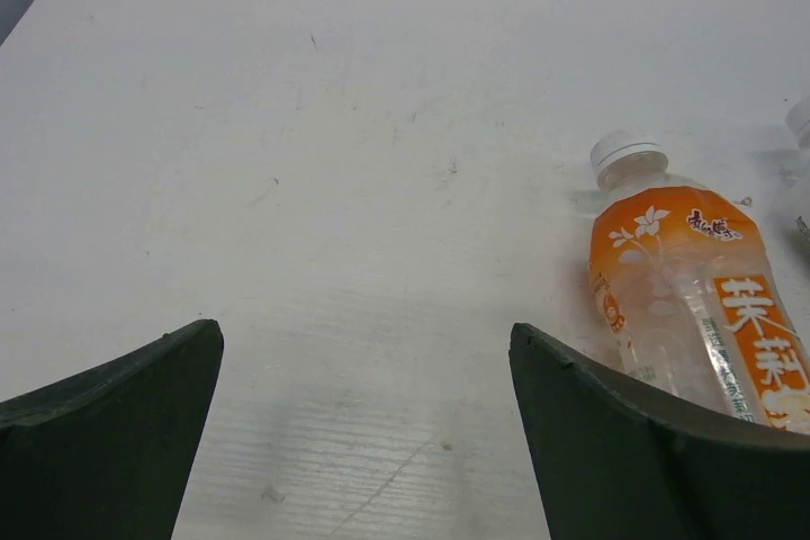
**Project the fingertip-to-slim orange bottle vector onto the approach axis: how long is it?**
The remaining forward travel before the fingers are even with the slim orange bottle is 20 mm.

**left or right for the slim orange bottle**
To bring the tool in line with the slim orange bottle, nudge it right.

